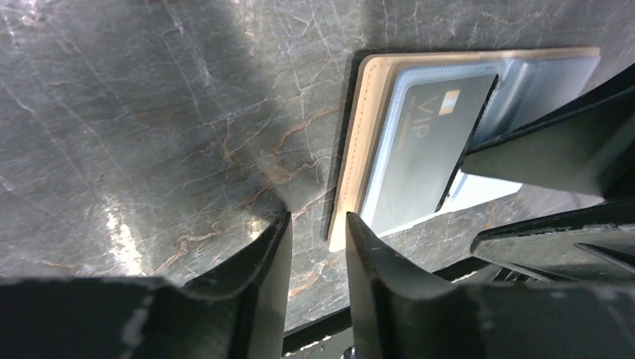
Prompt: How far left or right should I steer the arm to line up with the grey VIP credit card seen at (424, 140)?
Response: 1.9 inches right

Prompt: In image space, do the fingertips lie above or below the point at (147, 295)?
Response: Above

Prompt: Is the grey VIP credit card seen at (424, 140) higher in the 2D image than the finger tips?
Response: Yes

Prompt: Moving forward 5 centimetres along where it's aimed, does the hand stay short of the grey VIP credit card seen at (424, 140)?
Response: No

